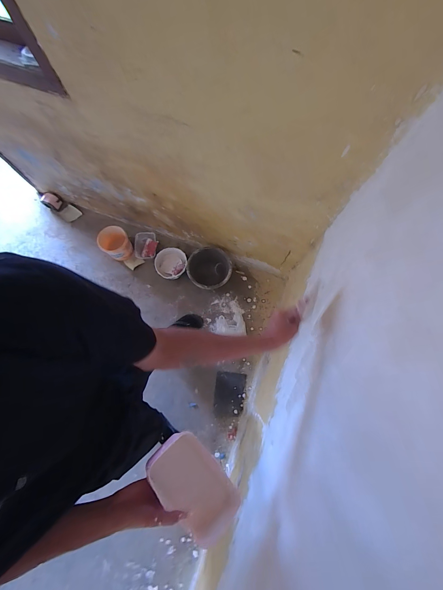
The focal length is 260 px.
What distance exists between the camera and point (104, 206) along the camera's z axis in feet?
5.15

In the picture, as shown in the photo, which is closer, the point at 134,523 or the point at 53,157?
the point at 134,523

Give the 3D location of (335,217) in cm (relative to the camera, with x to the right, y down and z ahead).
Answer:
(40.8, -27.6, 92.6)

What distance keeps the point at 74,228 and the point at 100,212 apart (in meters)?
0.22

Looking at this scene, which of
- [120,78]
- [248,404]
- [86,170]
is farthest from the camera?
[248,404]

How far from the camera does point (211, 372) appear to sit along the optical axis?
1468 mm

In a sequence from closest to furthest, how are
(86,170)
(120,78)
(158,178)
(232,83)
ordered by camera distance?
(232,83), (120,78), (158,178), (86,170)

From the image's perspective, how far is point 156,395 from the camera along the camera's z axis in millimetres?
1403

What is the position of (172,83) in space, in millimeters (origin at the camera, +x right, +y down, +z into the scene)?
(-128, -556, 679)

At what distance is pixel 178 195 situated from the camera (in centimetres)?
114.4

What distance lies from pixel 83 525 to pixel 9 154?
1.70m

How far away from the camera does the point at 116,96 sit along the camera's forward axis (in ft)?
2.55

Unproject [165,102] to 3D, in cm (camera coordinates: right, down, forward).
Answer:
(-16.0, -54.9, 73.7)

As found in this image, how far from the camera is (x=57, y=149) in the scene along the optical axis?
1.14 m

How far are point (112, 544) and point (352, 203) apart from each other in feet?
6.05

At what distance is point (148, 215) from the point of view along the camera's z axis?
57.04 inches

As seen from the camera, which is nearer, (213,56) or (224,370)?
(213,56)

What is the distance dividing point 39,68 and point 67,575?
2056 millimetres

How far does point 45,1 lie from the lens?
0.59m

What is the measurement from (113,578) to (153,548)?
0.701 feet

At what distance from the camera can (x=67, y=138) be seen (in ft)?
3.38

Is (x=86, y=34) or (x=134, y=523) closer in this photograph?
(x=134, y=523)

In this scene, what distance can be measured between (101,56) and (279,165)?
1.852ft
